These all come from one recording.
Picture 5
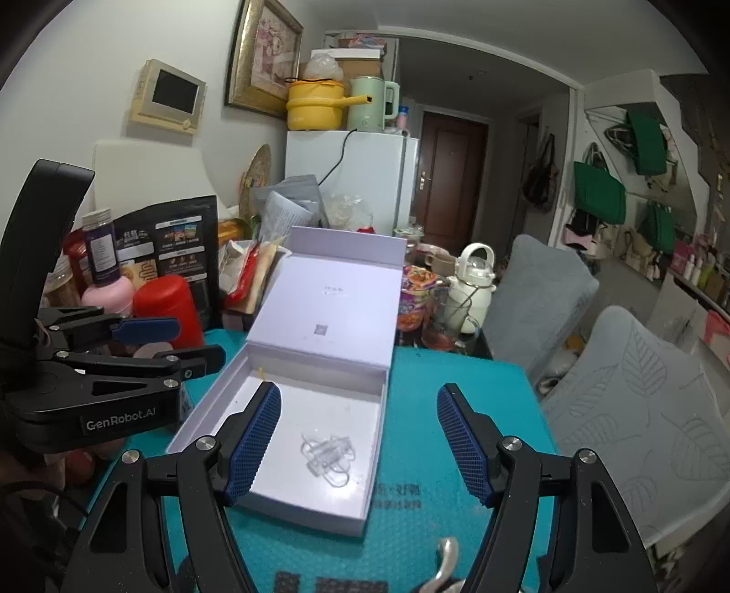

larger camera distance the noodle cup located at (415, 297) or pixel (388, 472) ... The noodle cup located at (415, 297)
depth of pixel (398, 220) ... 104.1 cm
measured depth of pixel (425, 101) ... 283.3 cm
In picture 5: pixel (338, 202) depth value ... 74.8 cm
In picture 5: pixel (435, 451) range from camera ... 32.6 cm
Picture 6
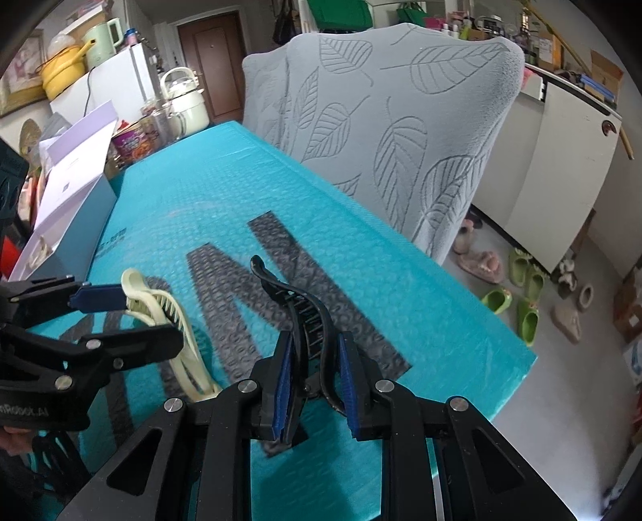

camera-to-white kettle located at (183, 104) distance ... 40.9 cm
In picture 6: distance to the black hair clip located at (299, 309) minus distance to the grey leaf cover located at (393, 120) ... -13.3 cm
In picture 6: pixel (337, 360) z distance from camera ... 10.8 cm
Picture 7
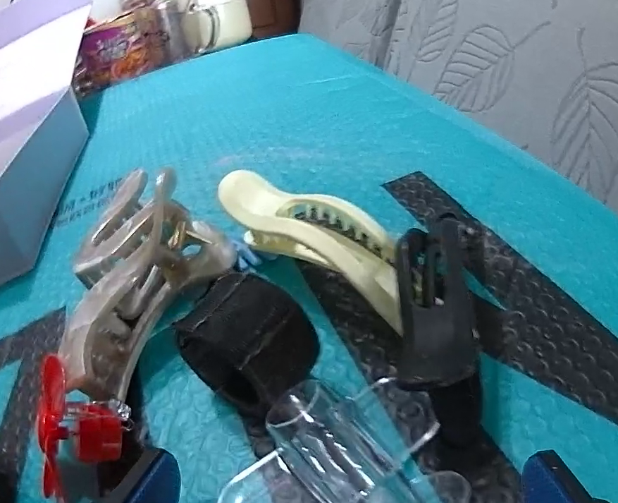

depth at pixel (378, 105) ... 30.2 cm
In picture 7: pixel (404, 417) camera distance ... 12.4 cm
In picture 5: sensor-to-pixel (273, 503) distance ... 21.1 cm
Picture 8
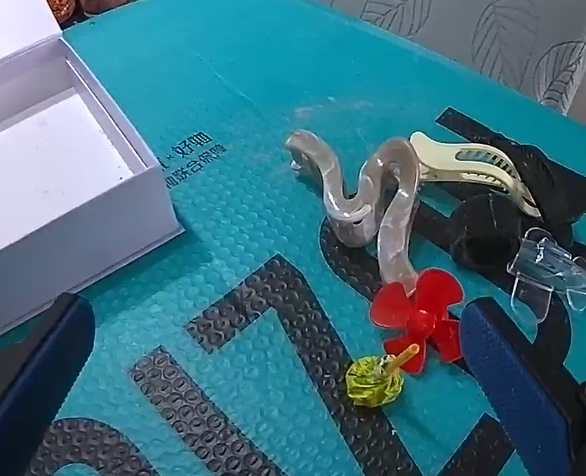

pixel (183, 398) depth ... 20.7 cm
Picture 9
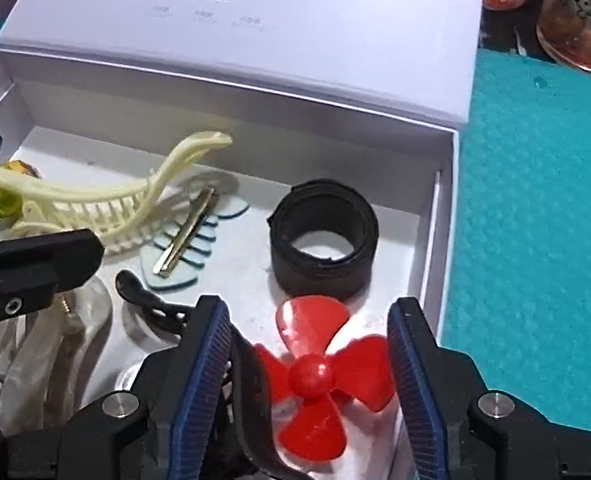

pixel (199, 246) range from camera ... 20.4 cm
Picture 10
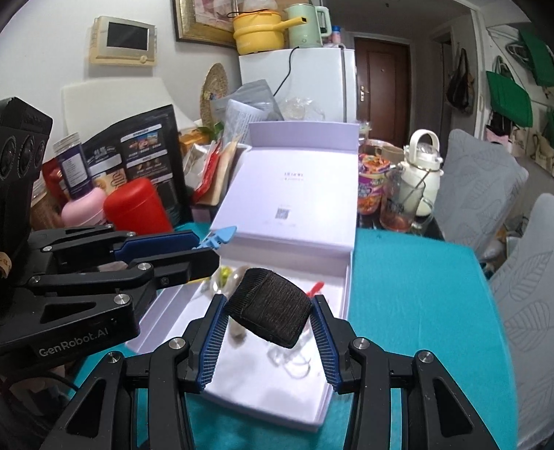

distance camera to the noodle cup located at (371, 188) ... 43.2 cm
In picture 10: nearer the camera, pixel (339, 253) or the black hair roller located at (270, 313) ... The black hair roller located at (270, 313)
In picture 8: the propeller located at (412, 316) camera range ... 20.8 cm
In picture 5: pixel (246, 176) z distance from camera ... 58.6 cm
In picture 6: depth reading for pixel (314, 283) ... 15.4 cm
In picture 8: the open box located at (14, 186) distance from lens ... 28.9 cm
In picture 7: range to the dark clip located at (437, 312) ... 11.5 cm
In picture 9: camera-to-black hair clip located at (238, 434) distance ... 12.6 cm
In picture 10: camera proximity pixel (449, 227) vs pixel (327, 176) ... Pixel (327, 176)
